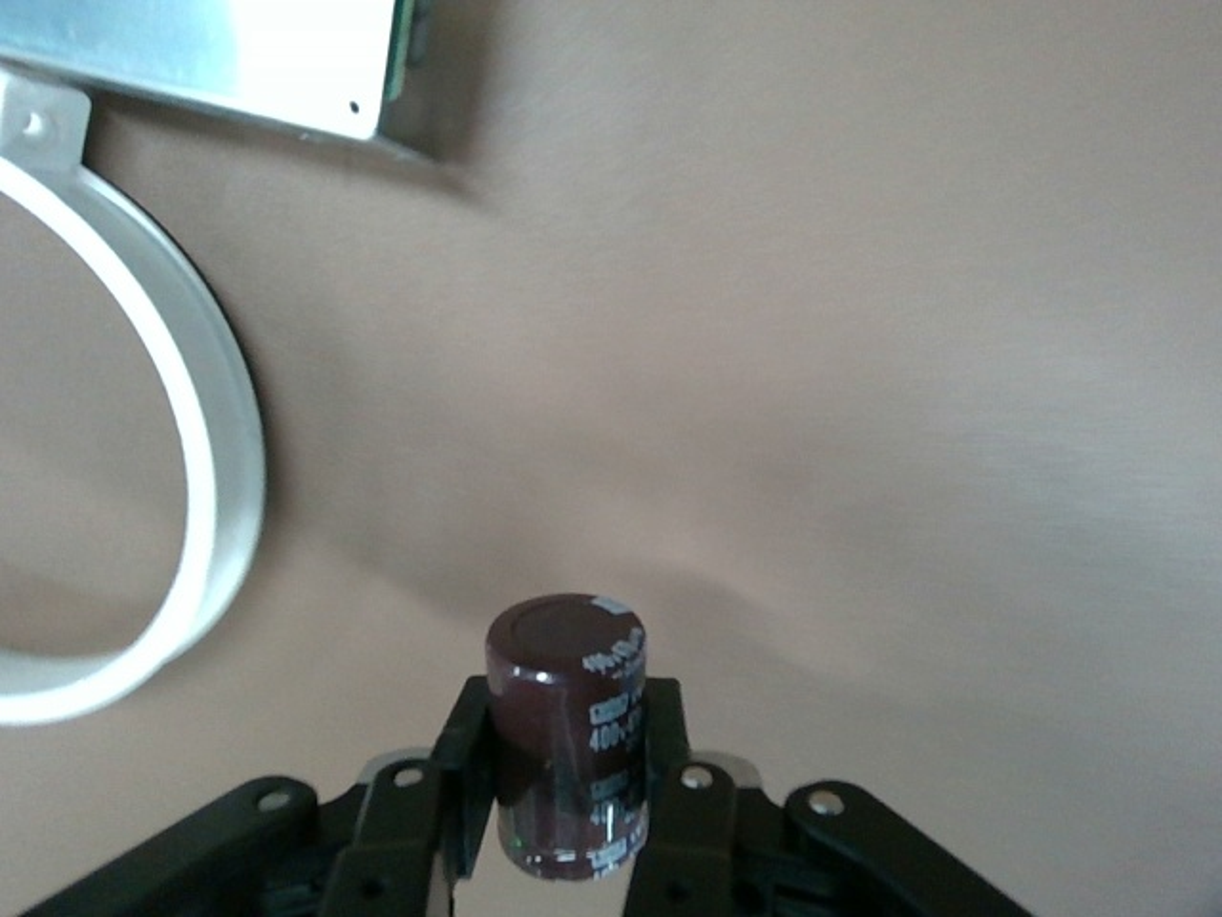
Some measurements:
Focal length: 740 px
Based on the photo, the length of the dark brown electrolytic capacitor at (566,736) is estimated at 5 cm.
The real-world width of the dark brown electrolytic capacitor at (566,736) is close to 3 cm.
